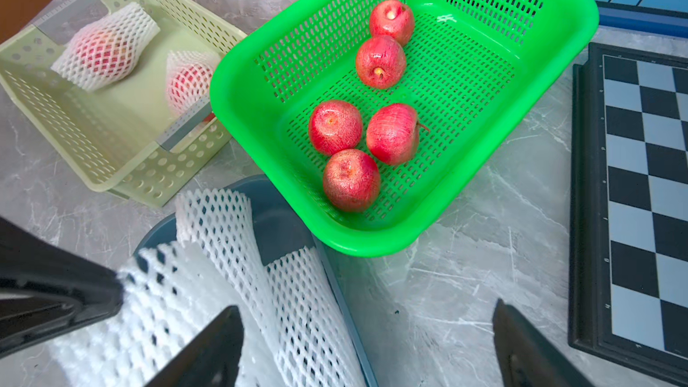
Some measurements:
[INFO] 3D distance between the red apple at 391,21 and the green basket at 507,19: 6.2 inches
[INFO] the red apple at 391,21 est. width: 2.3 inches
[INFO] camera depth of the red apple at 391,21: 15.2 inches
